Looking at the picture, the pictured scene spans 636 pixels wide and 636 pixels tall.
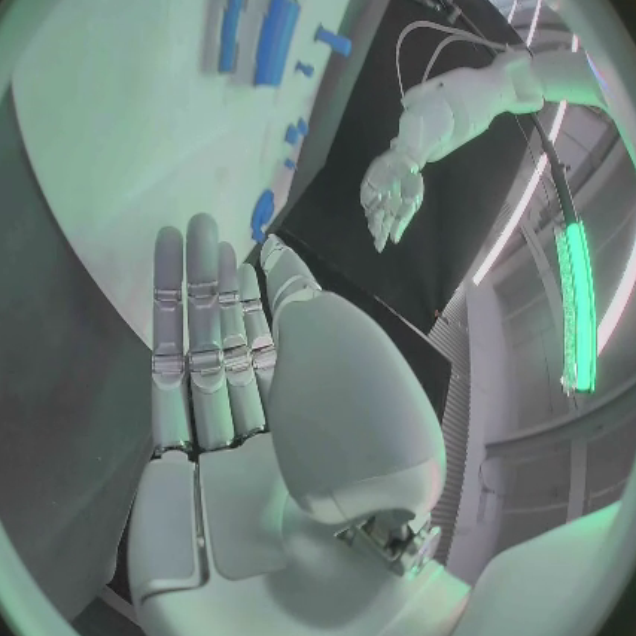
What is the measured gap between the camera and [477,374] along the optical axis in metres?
1.576

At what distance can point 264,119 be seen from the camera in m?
0.166

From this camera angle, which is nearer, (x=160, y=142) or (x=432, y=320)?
(x=160, y=142)

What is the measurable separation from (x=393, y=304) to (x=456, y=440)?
1.060 metres

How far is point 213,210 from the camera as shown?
0.170m

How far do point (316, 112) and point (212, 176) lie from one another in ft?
0.937

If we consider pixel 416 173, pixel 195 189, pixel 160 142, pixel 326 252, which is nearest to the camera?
pixel 160 142

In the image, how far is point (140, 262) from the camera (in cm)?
10.4

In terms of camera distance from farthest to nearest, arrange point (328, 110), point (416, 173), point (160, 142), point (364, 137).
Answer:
point (364, 137)
point (328, 110)
point (416, 173)
point (160, 142)

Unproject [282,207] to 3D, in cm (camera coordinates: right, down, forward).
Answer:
(-8.0, -20.4, 42.8)

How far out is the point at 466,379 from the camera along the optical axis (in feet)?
4.887

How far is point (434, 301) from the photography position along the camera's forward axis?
1.150 metres

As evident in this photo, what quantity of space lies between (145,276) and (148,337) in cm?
5.8

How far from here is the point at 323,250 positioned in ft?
3.554

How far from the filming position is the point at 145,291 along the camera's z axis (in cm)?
12.0

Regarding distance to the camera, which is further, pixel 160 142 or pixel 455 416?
pixel 455 416

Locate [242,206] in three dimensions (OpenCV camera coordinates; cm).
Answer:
(-9.7, -11.5, 22.9)

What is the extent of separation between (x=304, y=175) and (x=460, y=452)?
6.089 feet

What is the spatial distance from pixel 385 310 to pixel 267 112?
1048 mm

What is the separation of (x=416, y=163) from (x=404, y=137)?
0.042 meters

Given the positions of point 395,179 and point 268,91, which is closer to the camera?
point 268,91

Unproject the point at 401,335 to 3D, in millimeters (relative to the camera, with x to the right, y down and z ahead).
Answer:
(482, 85, 1102)

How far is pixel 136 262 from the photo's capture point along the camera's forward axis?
0.099 m
